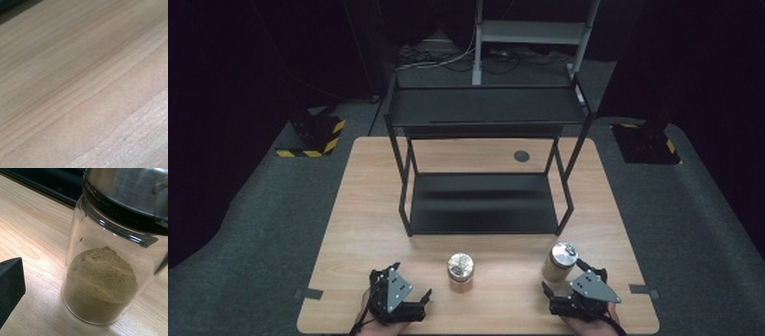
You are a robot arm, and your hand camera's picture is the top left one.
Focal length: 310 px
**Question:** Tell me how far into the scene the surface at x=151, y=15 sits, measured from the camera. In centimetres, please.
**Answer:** 18.4cm

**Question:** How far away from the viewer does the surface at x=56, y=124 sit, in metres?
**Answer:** 0.148m

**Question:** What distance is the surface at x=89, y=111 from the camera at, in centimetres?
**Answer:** 14.9cm

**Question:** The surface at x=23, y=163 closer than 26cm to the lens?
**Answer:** Yep

